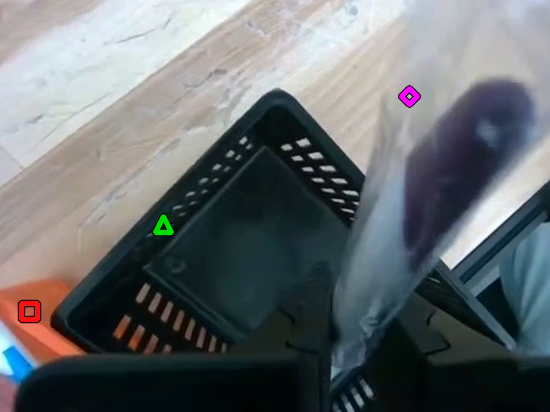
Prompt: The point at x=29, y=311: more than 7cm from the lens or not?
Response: yes

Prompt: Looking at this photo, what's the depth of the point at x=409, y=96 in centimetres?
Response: 19.5cm

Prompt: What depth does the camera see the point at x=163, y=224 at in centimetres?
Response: 14.6cm

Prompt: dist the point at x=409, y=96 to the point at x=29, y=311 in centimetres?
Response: 19.2cm

